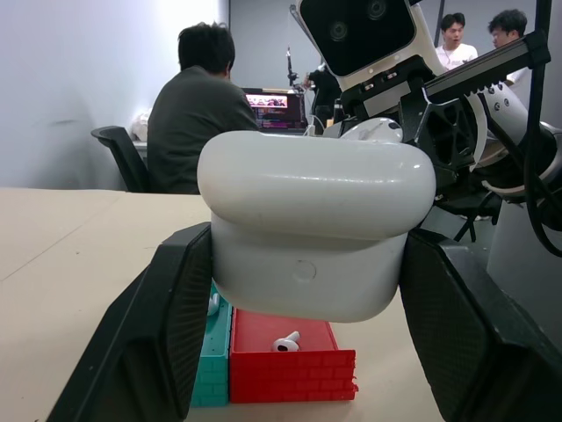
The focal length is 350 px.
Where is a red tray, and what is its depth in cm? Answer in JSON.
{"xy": [313, 374], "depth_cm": 20.7}
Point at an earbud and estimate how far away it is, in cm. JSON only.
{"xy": [284, 345], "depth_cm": 24.0}
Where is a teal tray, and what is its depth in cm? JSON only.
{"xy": [212, 381], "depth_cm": 20.3}
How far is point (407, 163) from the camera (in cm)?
7.7
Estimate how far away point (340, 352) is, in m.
0.205
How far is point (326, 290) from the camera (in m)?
0.089
